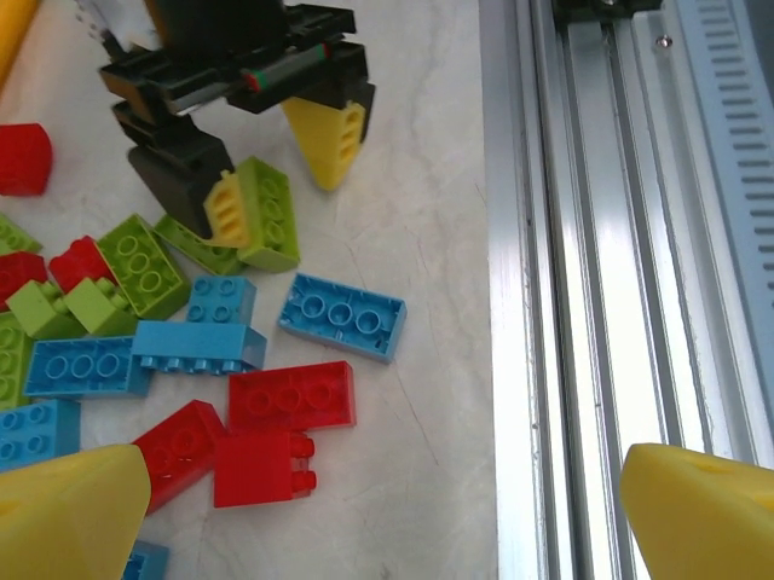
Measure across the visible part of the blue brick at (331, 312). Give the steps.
Physical span ≈ 6.6 cm
Opposite edges: (287, 299), (399, 333)
Span in pixels = √((399 − 287)² + (333 − 299)²) = 117 px
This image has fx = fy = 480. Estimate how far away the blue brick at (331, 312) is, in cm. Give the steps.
Distance = focal length × physical span / span in pixels = 480 × 6.6 / 117 = 27.1 cm
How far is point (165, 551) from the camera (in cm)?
24.0
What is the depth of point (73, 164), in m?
0.348
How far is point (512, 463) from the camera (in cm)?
24.0
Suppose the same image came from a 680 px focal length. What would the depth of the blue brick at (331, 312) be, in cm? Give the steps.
Distance = focal length × physical span / span in pixels = 680 × 6.6 / 117 = 38.4 cm
